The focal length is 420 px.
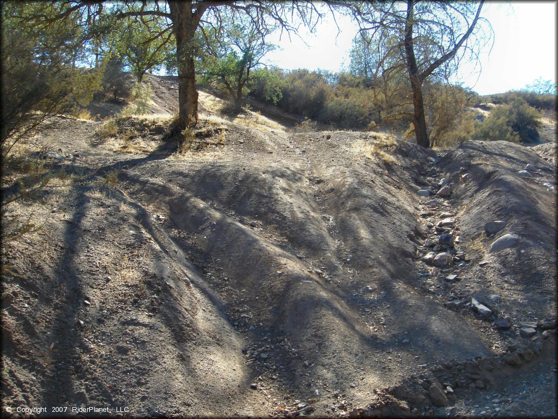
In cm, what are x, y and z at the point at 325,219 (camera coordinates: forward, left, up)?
(692, -75, -16)

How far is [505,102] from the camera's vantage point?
99.7 feet

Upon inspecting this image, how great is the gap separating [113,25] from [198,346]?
770 centimetres

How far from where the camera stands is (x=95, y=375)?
11.9ft

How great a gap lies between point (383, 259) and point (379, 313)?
102 cm

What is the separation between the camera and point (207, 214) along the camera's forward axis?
20.9 ft

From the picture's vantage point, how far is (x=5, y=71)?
15.9 feet

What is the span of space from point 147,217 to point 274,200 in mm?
2064

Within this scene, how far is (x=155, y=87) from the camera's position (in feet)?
83.4

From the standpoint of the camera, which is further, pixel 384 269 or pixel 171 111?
pixel 171 111

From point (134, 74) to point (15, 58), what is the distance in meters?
20.3

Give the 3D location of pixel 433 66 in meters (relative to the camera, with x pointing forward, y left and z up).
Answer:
(9.62, -3.50, 3.23)

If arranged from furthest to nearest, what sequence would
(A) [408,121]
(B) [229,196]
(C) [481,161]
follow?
(A) [408,121], (C) [481,161], (B) [229,196]

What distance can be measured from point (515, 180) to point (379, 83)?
5642 mm

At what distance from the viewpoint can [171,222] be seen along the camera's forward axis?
247 inches

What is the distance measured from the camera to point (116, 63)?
21781 millimetres

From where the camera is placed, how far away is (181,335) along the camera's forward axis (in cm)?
425

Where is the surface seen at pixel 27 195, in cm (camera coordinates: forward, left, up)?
(465, 276, 16)

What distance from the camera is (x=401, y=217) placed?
7094mm

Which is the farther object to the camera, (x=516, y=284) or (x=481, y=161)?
(x=481, y=161)

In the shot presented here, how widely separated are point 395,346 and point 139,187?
15.3 feet

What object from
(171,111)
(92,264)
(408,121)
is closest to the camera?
(92,264)

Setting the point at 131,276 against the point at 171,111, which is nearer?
the point at 131,276
